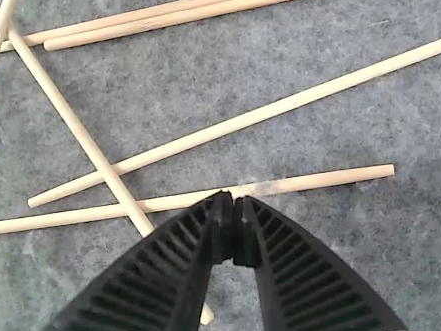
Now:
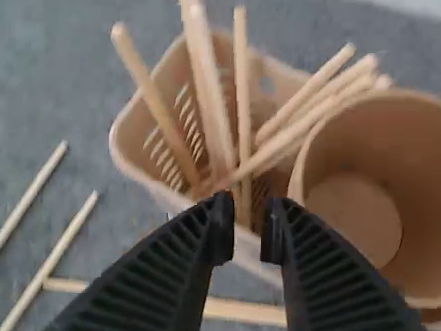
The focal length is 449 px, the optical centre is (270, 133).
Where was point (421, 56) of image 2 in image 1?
out of view
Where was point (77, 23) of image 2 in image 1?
out of view
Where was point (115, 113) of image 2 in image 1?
out of view
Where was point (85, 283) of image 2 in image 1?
[39, 27]
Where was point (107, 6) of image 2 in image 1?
out of view
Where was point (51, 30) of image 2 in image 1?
out of view
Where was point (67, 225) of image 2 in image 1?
out of view
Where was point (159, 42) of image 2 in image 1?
out of view
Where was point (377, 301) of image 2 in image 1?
on the gripper
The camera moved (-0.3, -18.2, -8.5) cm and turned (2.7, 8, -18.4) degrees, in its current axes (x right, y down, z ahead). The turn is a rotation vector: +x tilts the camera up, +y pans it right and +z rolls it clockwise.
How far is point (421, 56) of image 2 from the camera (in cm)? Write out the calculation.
In image 1: out of view, so can't triangulate
Depth by eye ≈ 39.5 cm
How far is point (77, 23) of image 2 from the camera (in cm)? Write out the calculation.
In image 1: out of view, so can't triangulate
Depth by eye ≈ 38.0 cm
